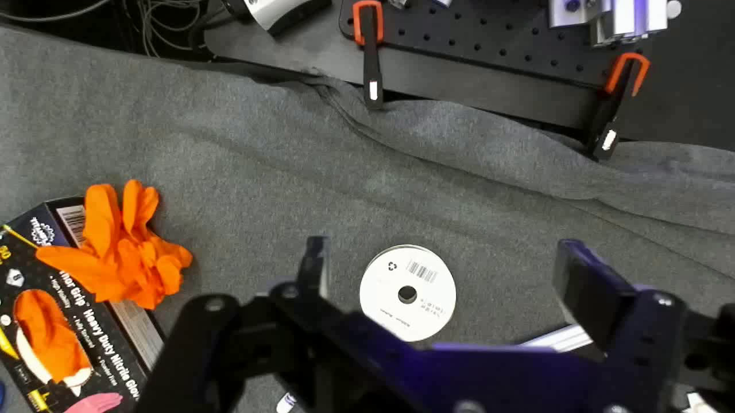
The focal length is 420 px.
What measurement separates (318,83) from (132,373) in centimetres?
36.2

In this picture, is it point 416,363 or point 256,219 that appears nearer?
point 416,363

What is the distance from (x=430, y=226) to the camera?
458 millimetres

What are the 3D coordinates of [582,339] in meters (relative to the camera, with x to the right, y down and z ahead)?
(0.231, 0.140, 0.452)

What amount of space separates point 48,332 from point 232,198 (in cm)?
22.3

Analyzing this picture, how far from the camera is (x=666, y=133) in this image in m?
0.439

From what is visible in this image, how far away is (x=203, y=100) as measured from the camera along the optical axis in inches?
18.02

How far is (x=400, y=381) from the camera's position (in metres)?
0.077

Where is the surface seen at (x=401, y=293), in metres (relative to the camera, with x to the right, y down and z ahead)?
(0.038, 0.093, 0.458)

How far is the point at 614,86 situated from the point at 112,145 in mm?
540

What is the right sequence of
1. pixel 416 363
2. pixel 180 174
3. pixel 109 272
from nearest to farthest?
1. pixel 416 363
2. pixel 109 272
3. pixel 180 174

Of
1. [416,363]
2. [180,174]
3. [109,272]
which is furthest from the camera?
[180,174]

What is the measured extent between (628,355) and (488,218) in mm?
376

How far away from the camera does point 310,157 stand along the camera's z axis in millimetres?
454

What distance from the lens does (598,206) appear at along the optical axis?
44.3cm

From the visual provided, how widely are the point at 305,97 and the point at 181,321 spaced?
0.382m

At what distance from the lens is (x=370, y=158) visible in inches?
17.83

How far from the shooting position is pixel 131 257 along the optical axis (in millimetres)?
441

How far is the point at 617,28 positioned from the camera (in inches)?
15.28

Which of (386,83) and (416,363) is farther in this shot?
(386,83)

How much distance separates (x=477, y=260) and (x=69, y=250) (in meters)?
0.423

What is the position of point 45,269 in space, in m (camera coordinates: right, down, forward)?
(-0.332, 0.063, 0.436)

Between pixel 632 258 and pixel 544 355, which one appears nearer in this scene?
pixel 544 355
